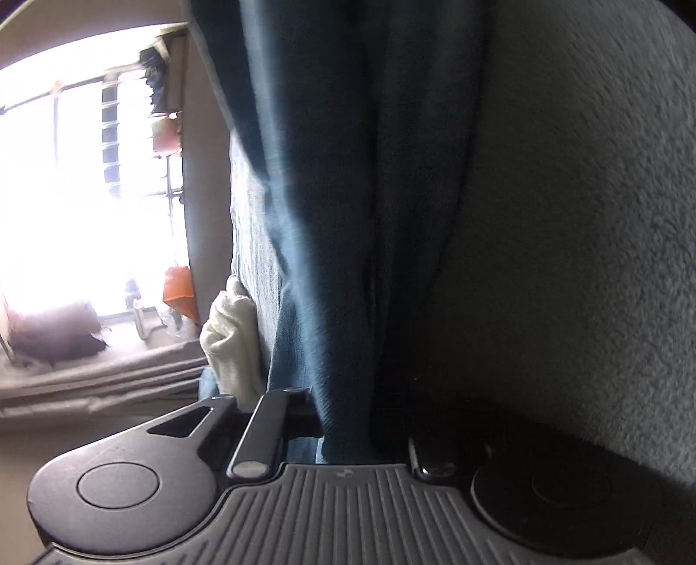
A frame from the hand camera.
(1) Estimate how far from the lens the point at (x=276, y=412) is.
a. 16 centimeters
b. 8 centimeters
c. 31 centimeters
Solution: b
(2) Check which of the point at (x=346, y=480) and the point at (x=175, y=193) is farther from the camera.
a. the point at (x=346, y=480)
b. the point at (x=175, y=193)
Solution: b
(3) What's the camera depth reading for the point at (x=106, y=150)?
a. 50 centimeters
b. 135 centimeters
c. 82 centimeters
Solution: b
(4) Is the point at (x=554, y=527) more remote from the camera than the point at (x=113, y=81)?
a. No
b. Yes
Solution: a
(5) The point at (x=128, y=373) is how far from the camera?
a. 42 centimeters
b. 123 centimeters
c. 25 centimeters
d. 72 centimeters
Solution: b
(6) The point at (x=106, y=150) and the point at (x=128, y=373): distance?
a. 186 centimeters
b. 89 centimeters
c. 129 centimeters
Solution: c
